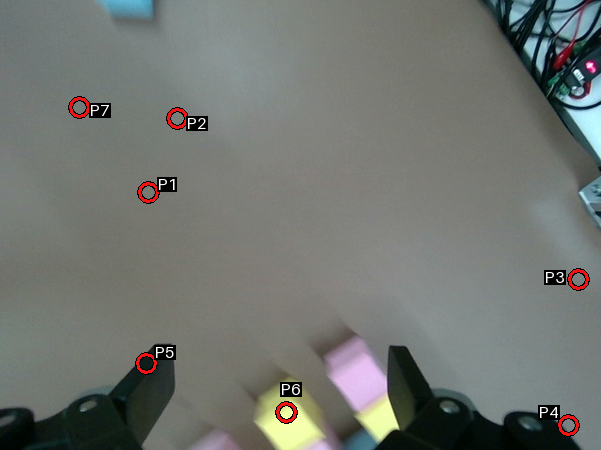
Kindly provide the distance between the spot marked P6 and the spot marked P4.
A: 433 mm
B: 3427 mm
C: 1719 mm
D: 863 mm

A

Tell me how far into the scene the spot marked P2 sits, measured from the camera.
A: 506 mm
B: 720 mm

A

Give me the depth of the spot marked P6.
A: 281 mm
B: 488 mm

B

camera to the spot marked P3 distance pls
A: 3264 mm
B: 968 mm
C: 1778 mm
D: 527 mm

D

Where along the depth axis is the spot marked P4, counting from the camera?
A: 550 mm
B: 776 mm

A

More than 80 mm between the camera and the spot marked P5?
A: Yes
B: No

A

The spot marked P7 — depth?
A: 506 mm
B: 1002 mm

A

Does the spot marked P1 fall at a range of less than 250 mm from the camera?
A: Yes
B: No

B

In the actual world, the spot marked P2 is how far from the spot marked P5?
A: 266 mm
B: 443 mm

B

